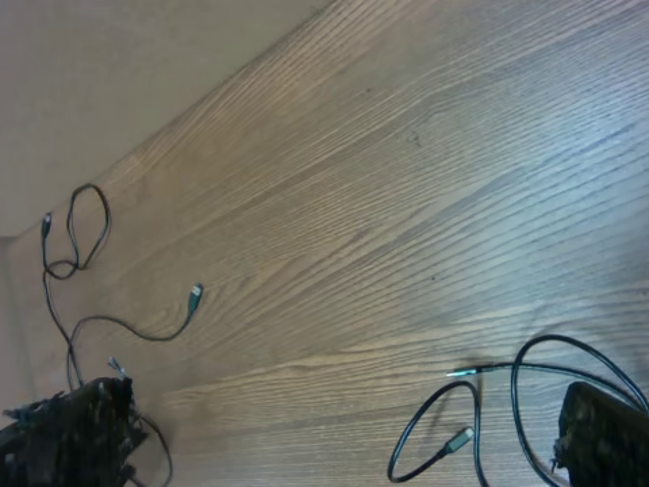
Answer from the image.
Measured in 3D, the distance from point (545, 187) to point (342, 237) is 21.6 centimetres.
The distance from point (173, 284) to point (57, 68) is 31.6 centimetres.
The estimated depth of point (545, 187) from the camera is 37.7 centimetres.
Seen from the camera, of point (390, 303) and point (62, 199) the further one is point (62, 199).
